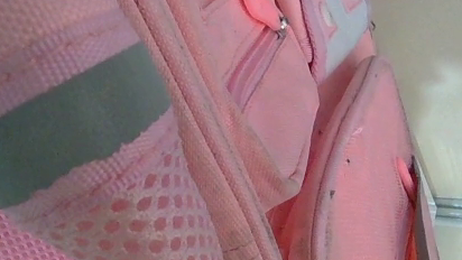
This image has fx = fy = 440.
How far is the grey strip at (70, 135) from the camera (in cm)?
5.4
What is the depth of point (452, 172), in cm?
73.8
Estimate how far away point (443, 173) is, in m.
0.749
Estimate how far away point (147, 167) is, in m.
0.061
